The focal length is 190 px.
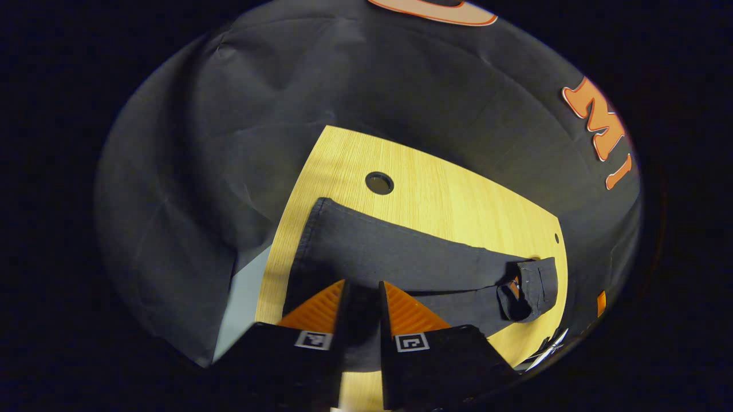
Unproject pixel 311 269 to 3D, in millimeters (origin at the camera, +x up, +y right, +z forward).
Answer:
(-91, -74, 229)

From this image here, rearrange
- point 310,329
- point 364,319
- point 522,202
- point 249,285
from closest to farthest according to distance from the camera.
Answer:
1. point 310,329
2. point 364,319
3. point 522,202
4. point 249,285

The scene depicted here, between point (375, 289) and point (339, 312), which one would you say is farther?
point (375, 289)

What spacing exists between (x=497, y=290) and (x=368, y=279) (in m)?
0.289

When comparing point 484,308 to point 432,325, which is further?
point 484,308

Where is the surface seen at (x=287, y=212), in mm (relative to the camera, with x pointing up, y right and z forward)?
(-3, -125, 275)

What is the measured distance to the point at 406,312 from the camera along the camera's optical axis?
93 millimetres

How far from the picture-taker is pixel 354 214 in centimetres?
29.6

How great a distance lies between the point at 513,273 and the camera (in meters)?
0.307

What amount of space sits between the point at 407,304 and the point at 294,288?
165mm

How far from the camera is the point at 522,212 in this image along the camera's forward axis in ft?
1.536

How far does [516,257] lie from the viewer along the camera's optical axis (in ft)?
1.115

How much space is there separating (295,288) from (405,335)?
0.615ft

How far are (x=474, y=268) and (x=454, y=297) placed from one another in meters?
0.089

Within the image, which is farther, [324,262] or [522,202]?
[522,202]

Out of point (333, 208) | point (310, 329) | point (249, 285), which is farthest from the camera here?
point (249, 285)

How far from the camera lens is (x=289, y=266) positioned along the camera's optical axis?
22.9cm

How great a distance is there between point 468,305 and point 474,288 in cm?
4.3

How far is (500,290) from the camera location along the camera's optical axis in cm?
28.0

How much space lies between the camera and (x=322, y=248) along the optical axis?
0.826ft

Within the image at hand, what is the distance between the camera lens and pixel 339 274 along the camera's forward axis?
23.5 centimetres

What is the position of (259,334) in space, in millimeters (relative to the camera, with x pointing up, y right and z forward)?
(-66, -50, 55)

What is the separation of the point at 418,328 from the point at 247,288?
1061 mm
